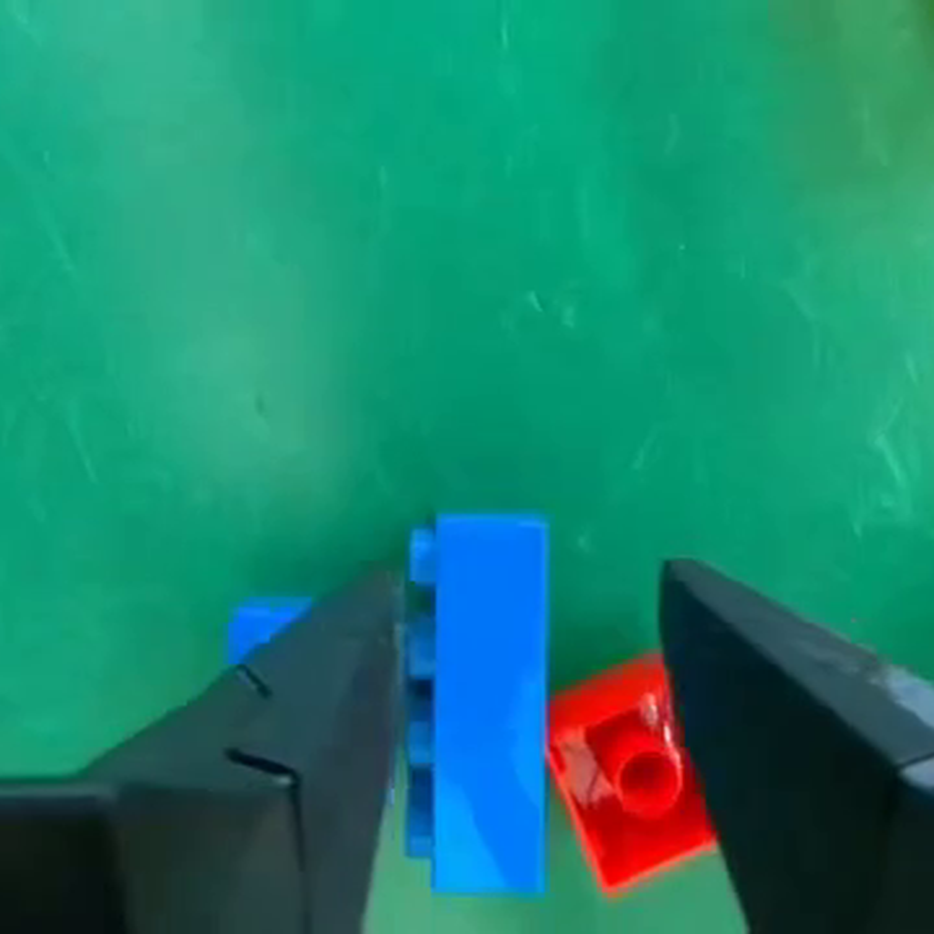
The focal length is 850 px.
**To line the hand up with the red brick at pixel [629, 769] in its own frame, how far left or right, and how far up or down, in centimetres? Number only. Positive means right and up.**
[2, -5]

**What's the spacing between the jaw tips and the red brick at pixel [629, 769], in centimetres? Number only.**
6

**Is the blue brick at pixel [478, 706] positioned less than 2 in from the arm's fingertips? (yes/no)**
yes

